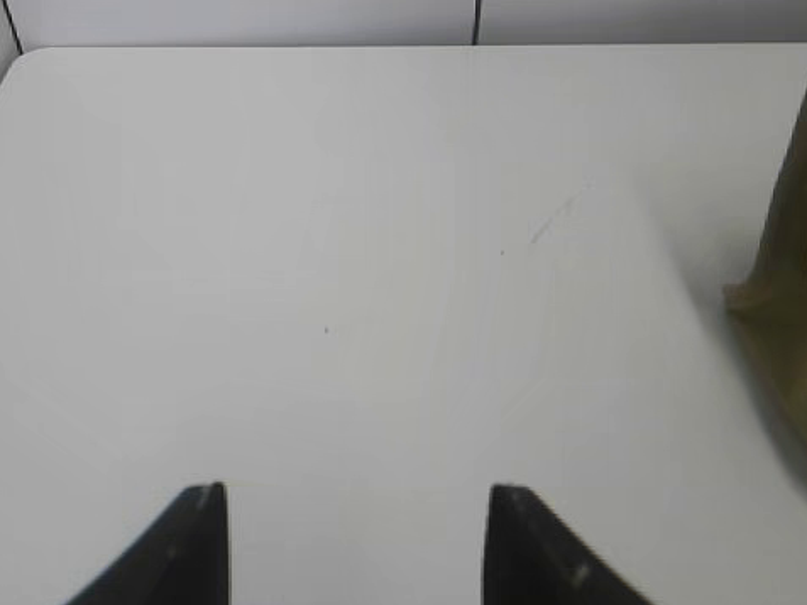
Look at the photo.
Q1. Would the gripper have to move left or right to meet the bag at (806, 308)?
Options: left | right
A1. right

Q2. Forward distance along the gripper's axis, fingertips to the bag?
Options: 296 mm | 581 mm
A2. 296 mm

